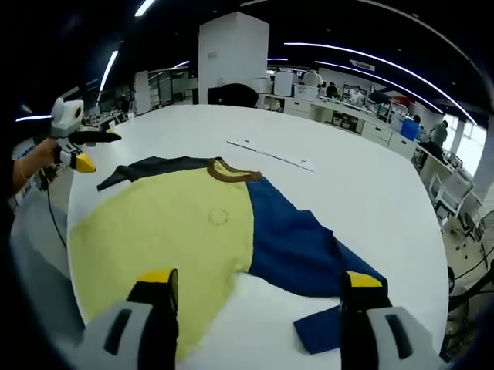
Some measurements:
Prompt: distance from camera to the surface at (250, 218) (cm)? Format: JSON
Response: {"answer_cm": 25.4}

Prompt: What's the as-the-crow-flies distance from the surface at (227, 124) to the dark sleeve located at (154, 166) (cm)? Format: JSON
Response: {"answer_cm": 42.9}

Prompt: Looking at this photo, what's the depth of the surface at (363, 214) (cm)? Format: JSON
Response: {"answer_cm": 27.6}

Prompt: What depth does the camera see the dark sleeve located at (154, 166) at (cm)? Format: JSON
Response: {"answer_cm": 38.1}

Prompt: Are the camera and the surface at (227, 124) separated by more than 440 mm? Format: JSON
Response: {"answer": true}

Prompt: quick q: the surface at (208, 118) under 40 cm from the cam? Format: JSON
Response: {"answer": false}

